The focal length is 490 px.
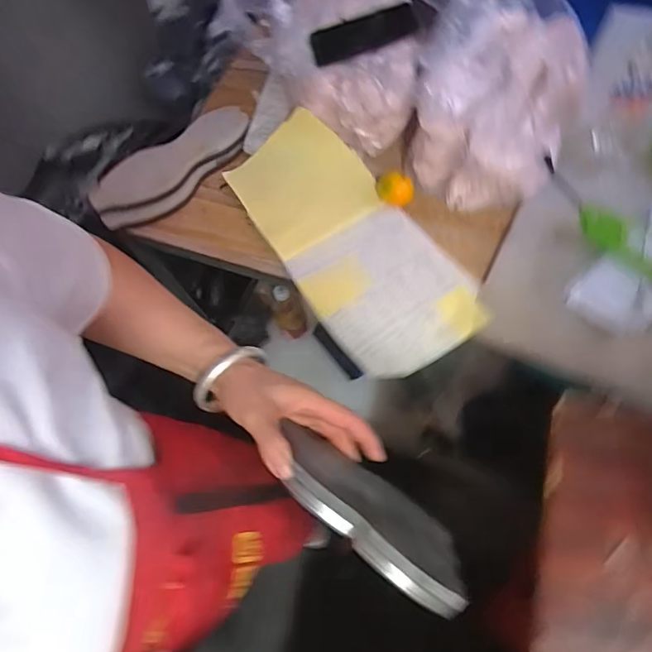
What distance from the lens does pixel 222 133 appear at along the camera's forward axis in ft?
2.711

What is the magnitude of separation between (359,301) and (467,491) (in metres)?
0.647

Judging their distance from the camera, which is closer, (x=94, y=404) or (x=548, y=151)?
(x=94, y=404)

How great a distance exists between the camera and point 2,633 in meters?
0.235

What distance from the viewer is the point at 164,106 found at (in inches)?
72.95

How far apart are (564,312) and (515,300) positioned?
0.063 meters

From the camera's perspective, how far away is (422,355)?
2.226 ft

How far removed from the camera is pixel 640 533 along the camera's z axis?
37.1 centimetres

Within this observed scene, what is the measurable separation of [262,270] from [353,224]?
0.158m

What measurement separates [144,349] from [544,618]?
1.256ft

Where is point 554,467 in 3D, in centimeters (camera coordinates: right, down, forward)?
(18.6, 11.5, 39.9)

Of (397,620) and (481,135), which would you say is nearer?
(481,135)

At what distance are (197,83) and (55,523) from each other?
5.795 feet

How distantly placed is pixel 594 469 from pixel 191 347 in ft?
1.124

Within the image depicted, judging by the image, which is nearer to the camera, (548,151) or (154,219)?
(548,151)

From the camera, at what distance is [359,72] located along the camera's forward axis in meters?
0.702

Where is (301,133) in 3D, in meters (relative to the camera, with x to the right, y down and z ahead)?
(-0.039, -0.307, 0.782)

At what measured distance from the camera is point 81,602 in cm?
26.6

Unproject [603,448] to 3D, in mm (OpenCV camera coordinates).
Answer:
(224, 99, 396)

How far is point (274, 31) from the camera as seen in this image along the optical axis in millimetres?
735

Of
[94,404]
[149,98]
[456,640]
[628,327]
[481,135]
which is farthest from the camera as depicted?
[149,98]

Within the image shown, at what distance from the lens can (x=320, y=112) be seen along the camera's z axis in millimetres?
760

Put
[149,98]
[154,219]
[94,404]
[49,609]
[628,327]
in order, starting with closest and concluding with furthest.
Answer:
[49,609] < [94,404] < [628,327] < [154,219] < [149,98]
